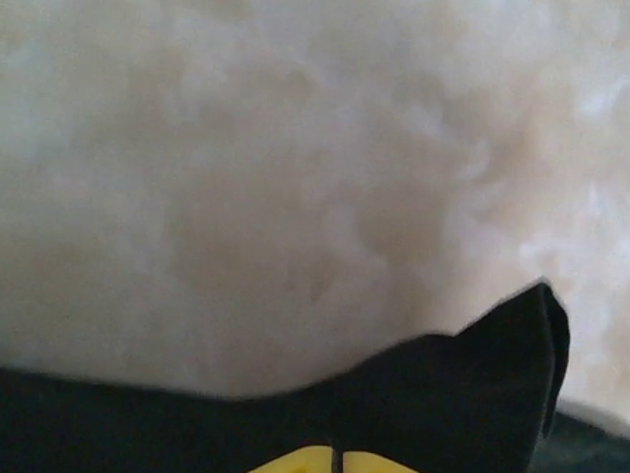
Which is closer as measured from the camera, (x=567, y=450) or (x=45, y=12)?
(x=45, y=12)

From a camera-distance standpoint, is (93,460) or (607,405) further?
(607,405)

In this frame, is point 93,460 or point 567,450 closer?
point 93,460

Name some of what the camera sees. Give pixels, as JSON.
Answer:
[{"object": "black t-shirt", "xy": [486, 385]}]

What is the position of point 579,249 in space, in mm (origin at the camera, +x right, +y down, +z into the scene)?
(117, 6, 245)

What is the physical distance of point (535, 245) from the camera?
0.242 meters

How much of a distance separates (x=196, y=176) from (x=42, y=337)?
0.284 ft

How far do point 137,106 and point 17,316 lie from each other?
0.092m

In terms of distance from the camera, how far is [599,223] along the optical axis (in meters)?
0.245

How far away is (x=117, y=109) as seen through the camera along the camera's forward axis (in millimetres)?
212

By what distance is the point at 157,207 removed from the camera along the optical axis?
0.218 metres

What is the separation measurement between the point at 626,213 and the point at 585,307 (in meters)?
0.046

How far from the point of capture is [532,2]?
0.228 metres

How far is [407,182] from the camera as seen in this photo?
0.230 meters

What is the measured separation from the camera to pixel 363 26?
220mm

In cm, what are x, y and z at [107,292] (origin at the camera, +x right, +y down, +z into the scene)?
(-8.0, 2.2, 21.9)

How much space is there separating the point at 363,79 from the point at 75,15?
107 millimetres

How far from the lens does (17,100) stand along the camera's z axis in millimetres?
207
